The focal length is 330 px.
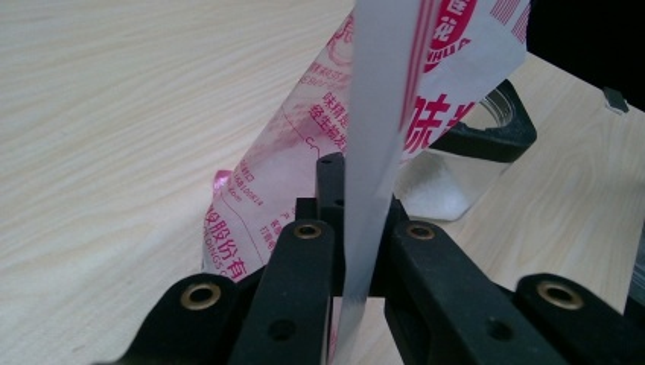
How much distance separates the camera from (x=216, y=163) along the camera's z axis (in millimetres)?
227

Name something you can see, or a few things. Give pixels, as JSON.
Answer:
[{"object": "bag", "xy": [425, 107]}]

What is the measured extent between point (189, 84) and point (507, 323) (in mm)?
282

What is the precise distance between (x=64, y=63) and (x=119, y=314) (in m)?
0.219

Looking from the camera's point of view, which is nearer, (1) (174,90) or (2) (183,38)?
(1) (174,90)

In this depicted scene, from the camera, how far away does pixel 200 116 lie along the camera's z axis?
0.828 feet

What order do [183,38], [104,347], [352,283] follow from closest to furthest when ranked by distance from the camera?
[352,283] → [104,347] → [183,38]

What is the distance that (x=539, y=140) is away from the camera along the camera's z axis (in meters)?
0.316

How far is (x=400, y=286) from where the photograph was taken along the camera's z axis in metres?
0.074

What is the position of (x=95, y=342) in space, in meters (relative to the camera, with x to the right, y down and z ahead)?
(-0.104, 0.073, 0.150)

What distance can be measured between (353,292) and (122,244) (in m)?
0.156

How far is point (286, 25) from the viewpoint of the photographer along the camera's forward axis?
1.201ft

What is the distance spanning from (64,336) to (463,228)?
23.4 cm

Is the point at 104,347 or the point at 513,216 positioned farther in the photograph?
the point at 513,216

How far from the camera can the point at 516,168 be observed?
0.930 feet

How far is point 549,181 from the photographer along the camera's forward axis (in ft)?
0.920

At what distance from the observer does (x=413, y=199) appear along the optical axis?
0.703 ft

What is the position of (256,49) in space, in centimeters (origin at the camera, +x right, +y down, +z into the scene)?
(-6.5, -13.1, 32.4)
